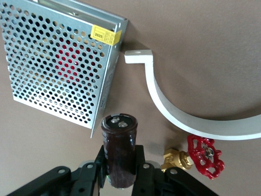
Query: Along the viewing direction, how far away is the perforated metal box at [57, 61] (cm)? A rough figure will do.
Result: 14 centimeters.
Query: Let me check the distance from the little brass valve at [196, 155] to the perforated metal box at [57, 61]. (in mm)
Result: 165 millimeters.
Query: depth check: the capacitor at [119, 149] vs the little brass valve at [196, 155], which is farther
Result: The little brass valve.
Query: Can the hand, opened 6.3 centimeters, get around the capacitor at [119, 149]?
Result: Yep.
